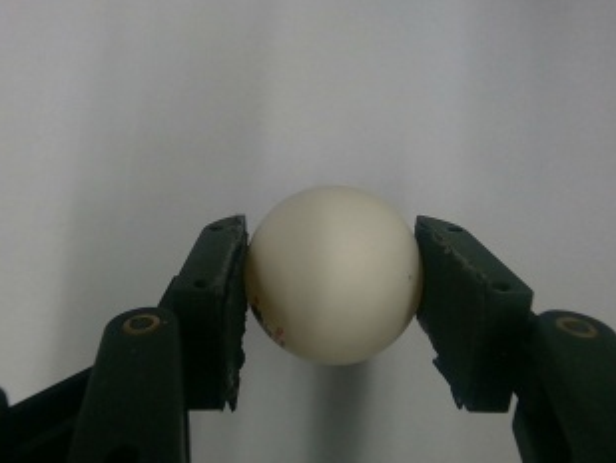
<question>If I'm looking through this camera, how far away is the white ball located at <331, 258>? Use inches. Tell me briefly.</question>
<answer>The distance from the camera to the white ball located at <331, 258> is 3.0 in.</answer>
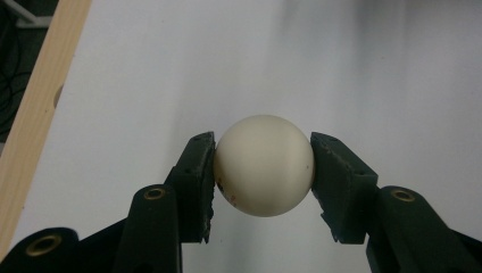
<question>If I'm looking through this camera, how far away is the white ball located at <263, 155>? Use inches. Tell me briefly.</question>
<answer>The distance from the camera to the white ball located at <263, 155> is 3.0 in.</answer>
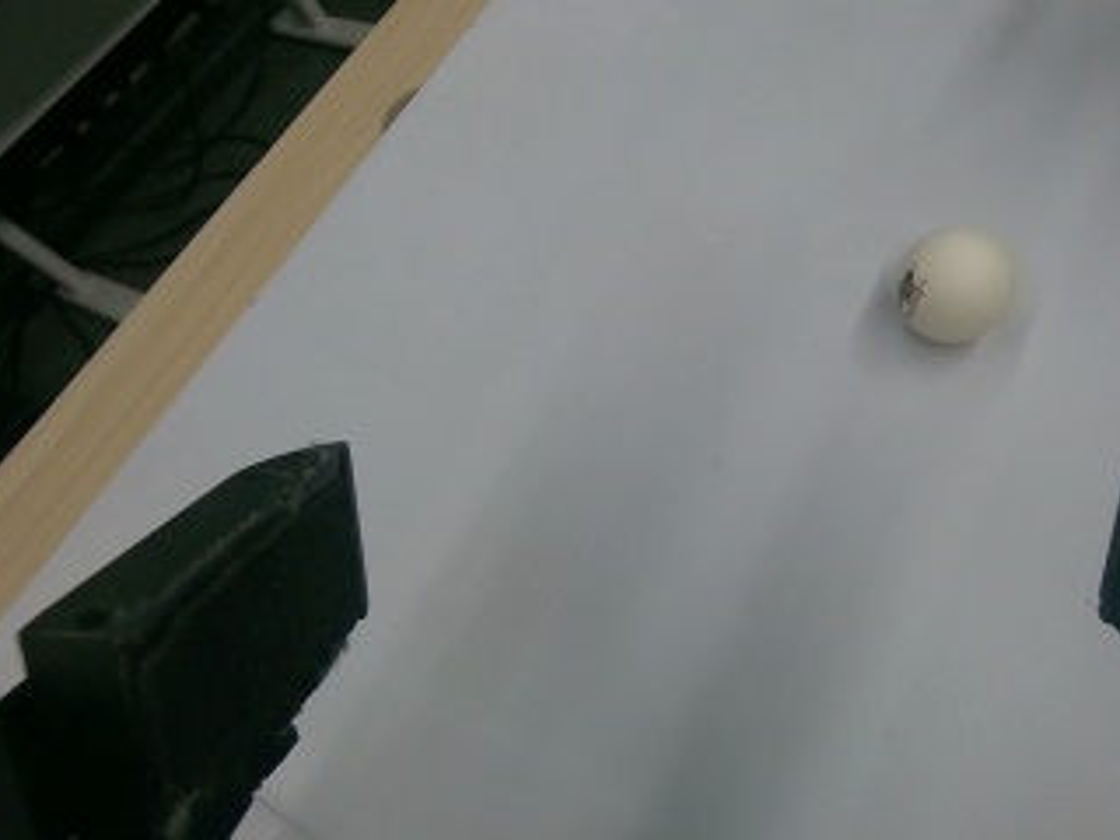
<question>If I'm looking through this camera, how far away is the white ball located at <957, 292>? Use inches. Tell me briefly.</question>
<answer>The distance from the camera to the white ball located at <957, 292> is 10.0 in.</answer>
